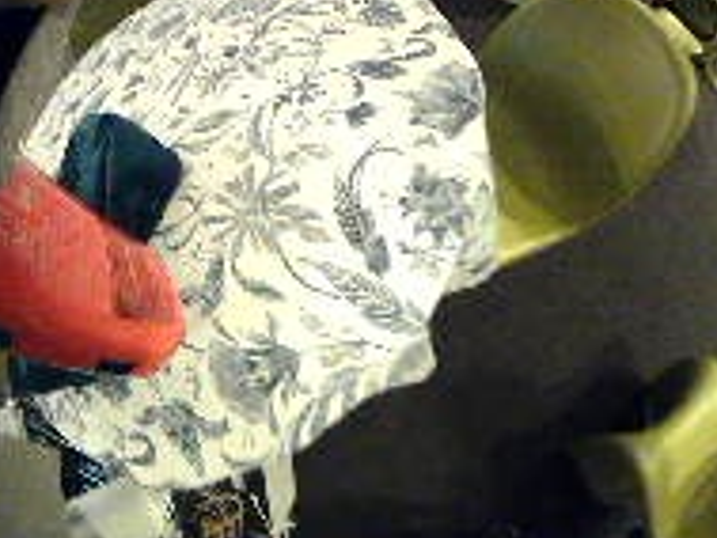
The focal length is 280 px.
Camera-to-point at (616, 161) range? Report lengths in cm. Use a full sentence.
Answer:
The photo places the point at (616, 161) at a depth of 38.7 cm.
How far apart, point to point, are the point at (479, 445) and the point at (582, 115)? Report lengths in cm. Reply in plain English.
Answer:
Straight-line distance, the point at (479, 445) to the point at (582, 115): 105.7 cm.
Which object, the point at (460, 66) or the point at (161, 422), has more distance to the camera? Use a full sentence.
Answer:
Of the two, the point at (460, 66) and the point at (161, 422), the farther is the point at (460, 66).
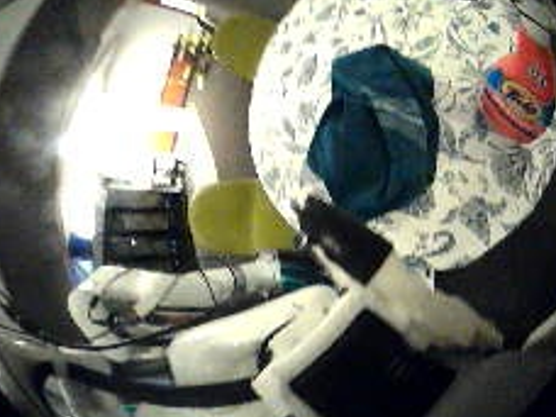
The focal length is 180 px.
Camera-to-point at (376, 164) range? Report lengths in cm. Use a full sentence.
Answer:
The photo places the point at (376, 164) at a depth of 25.9 cm.
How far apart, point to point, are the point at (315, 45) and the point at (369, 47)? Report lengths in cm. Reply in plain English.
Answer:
Straight-line distance, the point at (315, 45) to the point at (369, 47): 26.4 cm.
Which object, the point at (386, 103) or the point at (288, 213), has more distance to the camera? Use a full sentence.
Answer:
Of the two, the point at (386, 103) and the point at (288, 213), the farther is the point at (288, 213).
